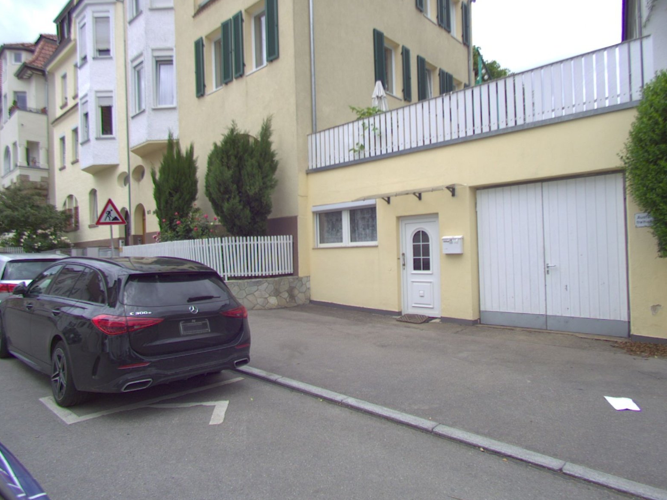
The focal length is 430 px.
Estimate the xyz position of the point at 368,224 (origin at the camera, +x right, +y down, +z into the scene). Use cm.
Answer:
(78, -56, 959)

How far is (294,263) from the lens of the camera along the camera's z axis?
10.2m

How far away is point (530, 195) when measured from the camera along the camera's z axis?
7095 mm

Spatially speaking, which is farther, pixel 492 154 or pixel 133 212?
pixel 133 212

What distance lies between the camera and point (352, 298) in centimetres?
953

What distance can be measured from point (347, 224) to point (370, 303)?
349 cm

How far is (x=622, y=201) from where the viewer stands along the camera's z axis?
622 centimetres

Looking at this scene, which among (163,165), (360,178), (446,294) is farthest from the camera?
(163,165)

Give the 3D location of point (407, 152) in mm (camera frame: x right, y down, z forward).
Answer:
(1475, -1879, 8405)

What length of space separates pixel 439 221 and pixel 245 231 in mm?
4405

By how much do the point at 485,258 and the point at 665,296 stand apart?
264 centimetres

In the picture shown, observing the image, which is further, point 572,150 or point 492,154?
point 492,154

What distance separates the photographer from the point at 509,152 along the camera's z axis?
23.4 feet

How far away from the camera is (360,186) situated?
30.6 ft

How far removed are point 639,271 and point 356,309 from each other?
5258 mm

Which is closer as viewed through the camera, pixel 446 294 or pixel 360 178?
pixel 446 294

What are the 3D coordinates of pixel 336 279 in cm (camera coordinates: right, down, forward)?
(8, 65, 982)

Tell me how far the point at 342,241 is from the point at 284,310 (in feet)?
6.81

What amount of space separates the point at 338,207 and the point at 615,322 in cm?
572

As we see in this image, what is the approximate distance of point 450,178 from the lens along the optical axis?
7.85 meters

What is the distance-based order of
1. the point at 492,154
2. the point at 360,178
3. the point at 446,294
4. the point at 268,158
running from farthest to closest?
the point at 268,158 > the point at 360,178 > the point at 446,294 > the point at 492,154

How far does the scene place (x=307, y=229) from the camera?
10.5m

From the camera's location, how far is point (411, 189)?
844 centimetres
